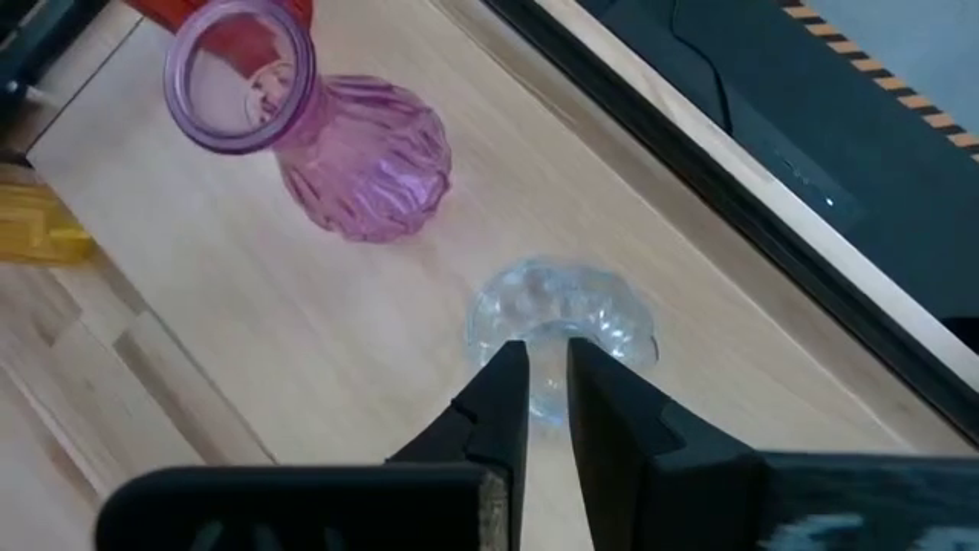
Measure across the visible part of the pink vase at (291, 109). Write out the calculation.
Real size ≈ 9.0 cm
Opposite edges: (178, 35), (437, 206)
Size in pixels = sqrt((437 - 178)^2 + (206 - 35)^2) = 310 px
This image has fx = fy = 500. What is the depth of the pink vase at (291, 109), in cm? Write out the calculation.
Depth = focal length * real size / size in pixels = 500 * 9.0 / 310 = 14.5 cm
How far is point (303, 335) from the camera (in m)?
0.226
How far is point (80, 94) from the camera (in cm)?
25.0
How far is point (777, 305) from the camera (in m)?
0.335
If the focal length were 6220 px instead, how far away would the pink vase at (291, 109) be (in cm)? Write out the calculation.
Depth = focal length * real size / size in pixels = 6220 * 9.0 / 310 = 180.6 cm
